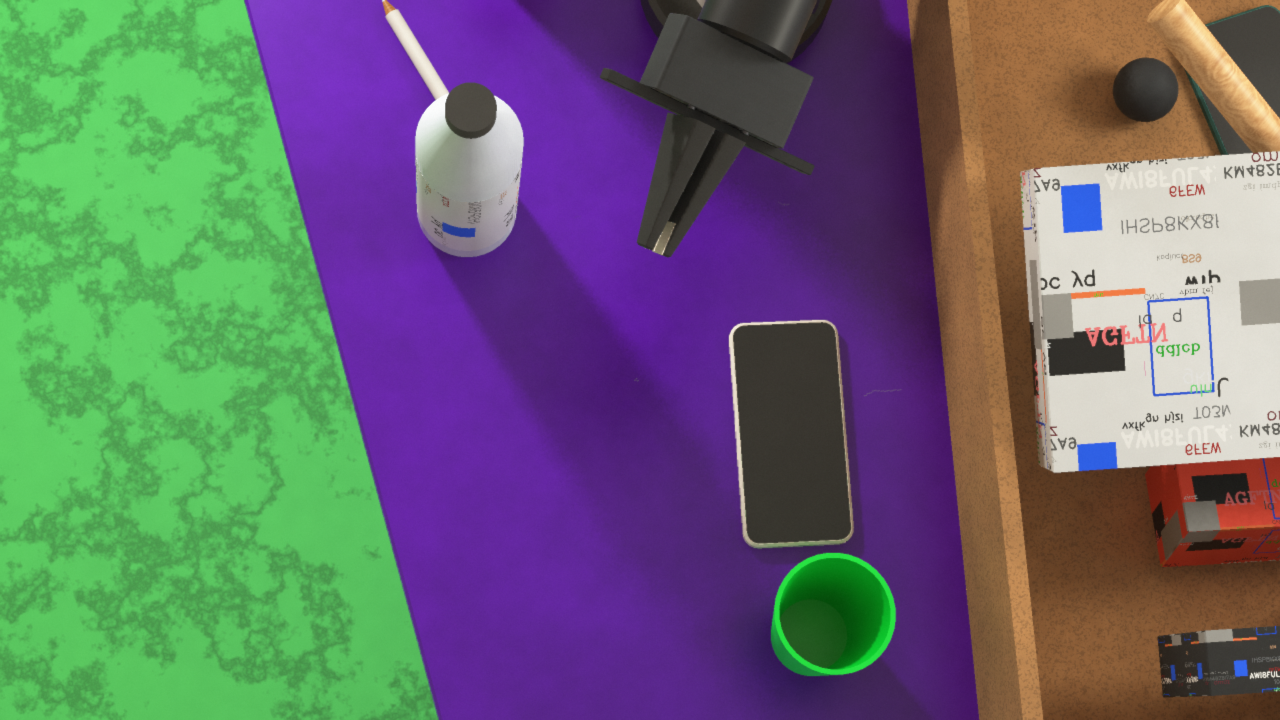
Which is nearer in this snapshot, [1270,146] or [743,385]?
[1270,146]

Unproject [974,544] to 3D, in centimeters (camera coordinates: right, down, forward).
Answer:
(21.0, 11.6, 162.9)

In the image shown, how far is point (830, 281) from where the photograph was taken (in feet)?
5.581

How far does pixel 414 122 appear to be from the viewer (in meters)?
1.705

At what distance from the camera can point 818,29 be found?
67.70 inches

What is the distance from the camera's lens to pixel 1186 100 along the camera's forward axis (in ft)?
5.731

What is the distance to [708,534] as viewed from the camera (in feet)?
5.431

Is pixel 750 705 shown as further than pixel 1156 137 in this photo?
No

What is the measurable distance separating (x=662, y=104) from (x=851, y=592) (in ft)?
1.271

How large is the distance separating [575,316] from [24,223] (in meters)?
1.026

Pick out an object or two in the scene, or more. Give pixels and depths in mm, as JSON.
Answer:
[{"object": "phone", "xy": [790, 434], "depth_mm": 1666}, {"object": "cup", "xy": [832, 616], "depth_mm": 1645}]

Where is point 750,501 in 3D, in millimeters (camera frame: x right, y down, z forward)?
(70, 90, 1654)

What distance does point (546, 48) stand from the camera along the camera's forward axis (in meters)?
1.724

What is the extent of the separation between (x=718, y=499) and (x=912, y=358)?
0.159m

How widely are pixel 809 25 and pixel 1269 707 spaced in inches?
20.88

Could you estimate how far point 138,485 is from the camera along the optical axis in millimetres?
2484

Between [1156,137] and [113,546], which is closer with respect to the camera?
[1156,137]

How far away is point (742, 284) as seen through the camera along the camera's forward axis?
1.696 m
